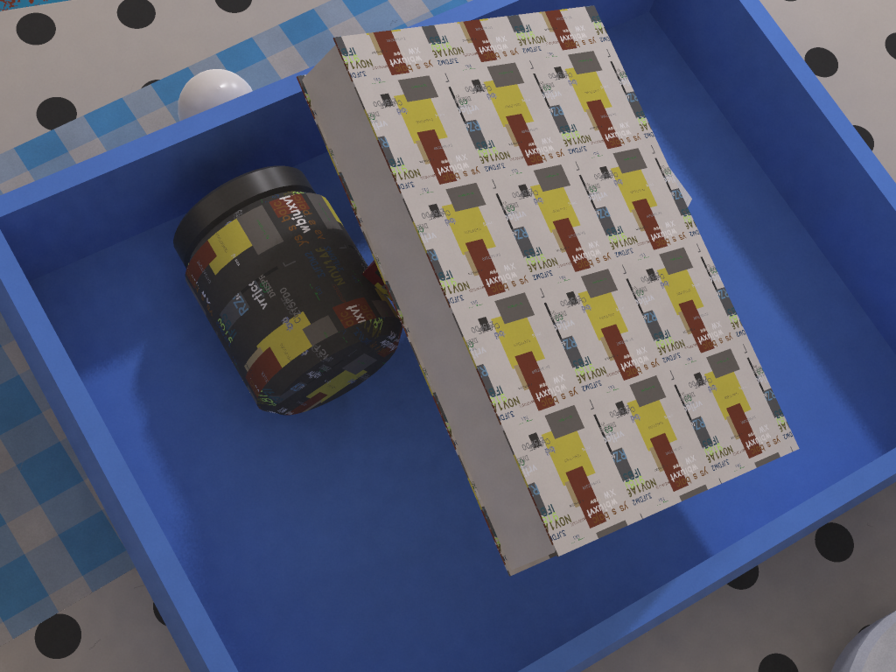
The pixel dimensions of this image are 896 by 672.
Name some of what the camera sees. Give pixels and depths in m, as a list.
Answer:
- jar (285, 290): 0.663 m

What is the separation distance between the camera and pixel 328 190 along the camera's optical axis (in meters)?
0.771

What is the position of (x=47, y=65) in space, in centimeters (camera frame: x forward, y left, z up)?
(77.9, 20.7, 14.0)

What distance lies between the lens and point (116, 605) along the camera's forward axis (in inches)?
26.59

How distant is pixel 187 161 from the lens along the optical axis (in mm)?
708

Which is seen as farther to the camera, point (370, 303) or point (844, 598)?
point (844, 598)

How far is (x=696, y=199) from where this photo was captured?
803 millimetres

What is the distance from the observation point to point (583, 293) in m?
0.641

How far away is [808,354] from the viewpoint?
2.549ft

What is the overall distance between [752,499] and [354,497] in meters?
0.196

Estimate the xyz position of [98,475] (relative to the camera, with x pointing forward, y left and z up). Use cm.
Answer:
(64.7, 15.0, -6.0)

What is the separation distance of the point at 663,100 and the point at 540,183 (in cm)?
20.2

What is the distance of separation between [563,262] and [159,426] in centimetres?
20.9

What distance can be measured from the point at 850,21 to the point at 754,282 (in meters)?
0.189

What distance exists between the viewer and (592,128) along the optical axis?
2.238ft

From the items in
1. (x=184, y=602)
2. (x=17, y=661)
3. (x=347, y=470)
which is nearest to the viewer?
(x=184, y=602)

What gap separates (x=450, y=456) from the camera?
2.377ft

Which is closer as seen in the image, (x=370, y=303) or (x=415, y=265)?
(x=415, y=265)
